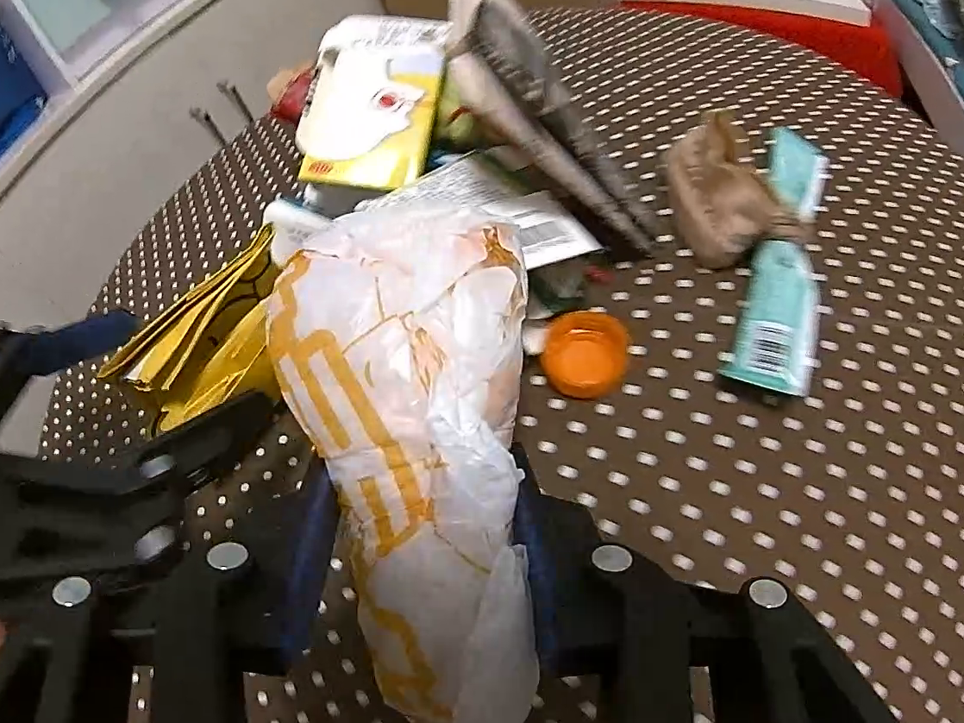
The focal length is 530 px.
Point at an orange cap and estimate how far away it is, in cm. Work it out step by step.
Location: (583, 359)
Edge pixels: (543, 350), (627, 360)
Size in the image = √((627 - 543)² + (360 - 350)²) = 85 px
True size ≈ 3.1 cm
Depth = focal length · true size / size in the image = 530 · 3.1 / 85 = 19.3 cm
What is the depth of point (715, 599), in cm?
6.8
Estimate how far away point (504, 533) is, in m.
0.10
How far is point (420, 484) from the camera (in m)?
0.10
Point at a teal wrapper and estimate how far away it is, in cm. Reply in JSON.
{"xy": [774, 336], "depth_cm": 16.0}
